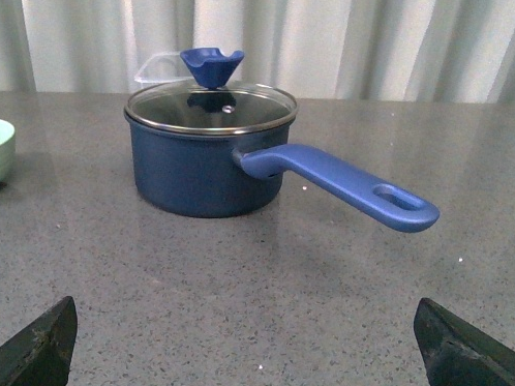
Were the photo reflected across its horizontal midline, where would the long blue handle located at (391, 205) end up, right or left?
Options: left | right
right
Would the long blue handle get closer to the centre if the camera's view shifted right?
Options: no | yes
yes
